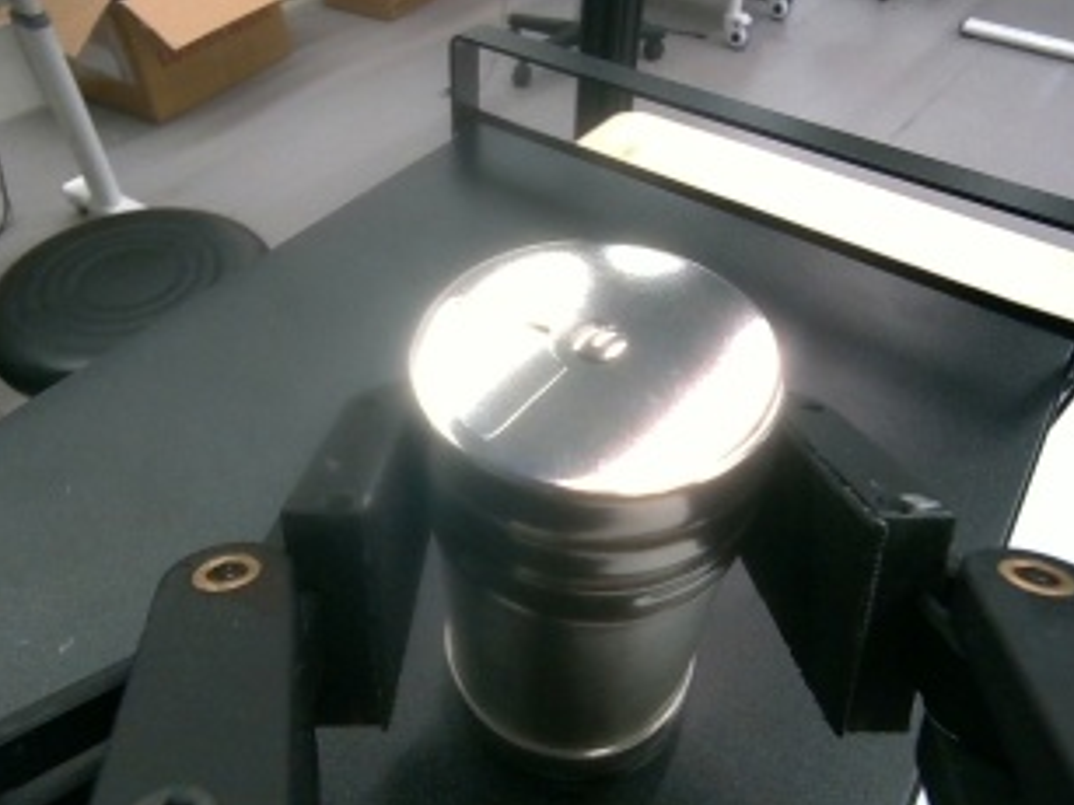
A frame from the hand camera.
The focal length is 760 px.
In the real world, how wide is the canister?
Answer:
3 centimeters.
Compute the depth of the canister in camera coordinates.
a) 1 centimeter
b) 6 centimeters
c) 2 centimeters
d) 4 centimeters
Answer:
b
